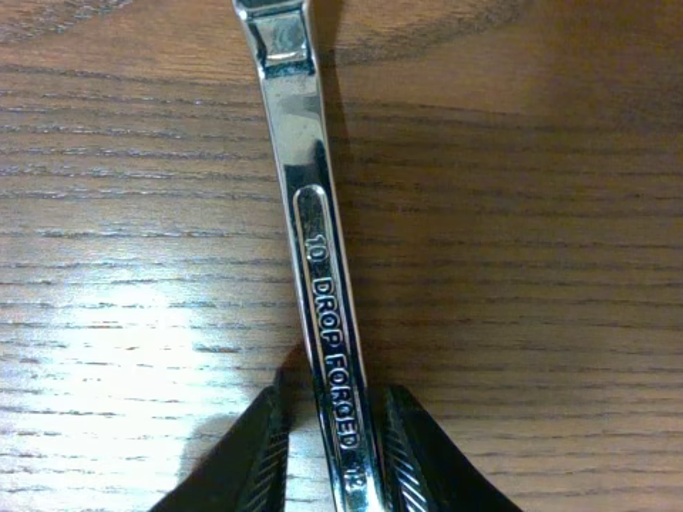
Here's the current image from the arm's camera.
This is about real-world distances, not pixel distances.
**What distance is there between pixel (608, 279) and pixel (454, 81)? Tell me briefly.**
Approximately 5 centimeters.

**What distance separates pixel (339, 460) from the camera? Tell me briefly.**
Around 9 centimeters.

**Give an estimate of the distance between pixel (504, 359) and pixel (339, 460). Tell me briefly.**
Around 4 centimeters, point to point.

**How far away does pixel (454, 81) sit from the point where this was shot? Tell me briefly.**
About 8 centimeters from the camera.

